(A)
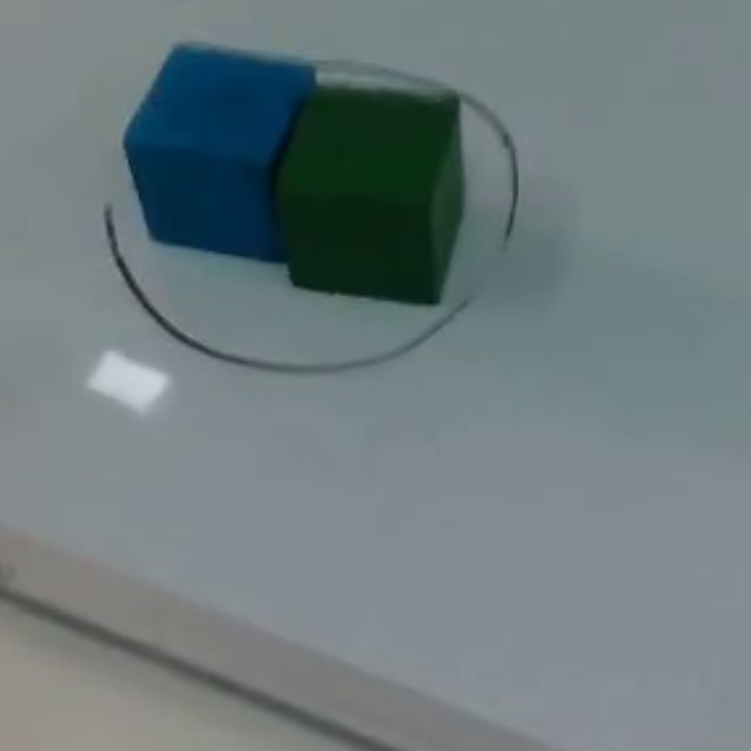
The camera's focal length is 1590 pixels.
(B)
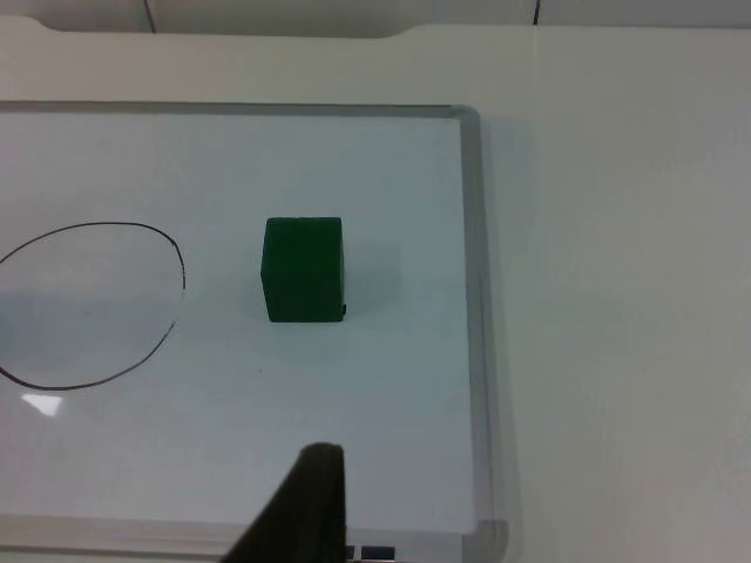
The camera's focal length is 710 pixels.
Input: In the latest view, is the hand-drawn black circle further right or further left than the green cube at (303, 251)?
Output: left
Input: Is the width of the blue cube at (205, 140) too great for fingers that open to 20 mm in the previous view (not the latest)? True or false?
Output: true
